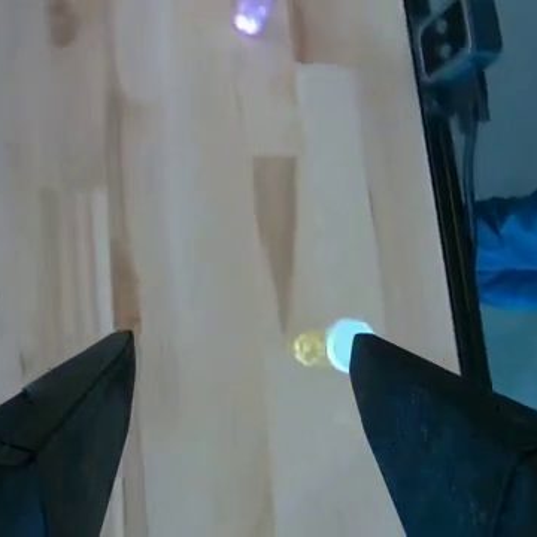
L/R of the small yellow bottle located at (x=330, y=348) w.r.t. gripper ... right
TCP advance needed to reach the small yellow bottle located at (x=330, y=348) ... 0.126 metres
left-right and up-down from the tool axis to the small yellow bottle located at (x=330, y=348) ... right by 0.052 metres; down by 0.067 metres
